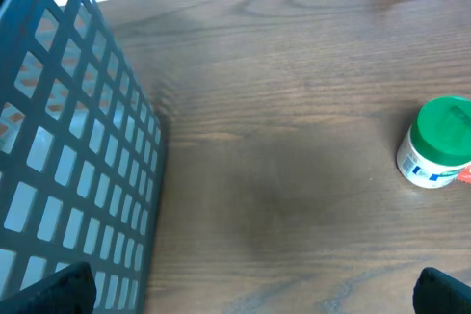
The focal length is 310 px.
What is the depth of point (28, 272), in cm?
17.0
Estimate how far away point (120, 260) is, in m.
0.275
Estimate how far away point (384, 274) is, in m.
0.324
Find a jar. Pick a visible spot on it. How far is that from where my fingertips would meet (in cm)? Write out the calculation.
Where the fingertips would meet: pixel (257, 284), depth ≈ 9.5 cm
Jar: pixel (447, 139), depth ≈ 28.6 cm
Forward = object depth - fingertip depth = 28.6 - 9.5 = 19.1 cm
Right of the fingertips ≈ 17.3 cm
Down from the fingertips ≈ -6.6 cm
Straight-line distance = √(forward² + right² + down²) = √(19.1² + 17.3² + (-6.6)²) = 26.6 cm
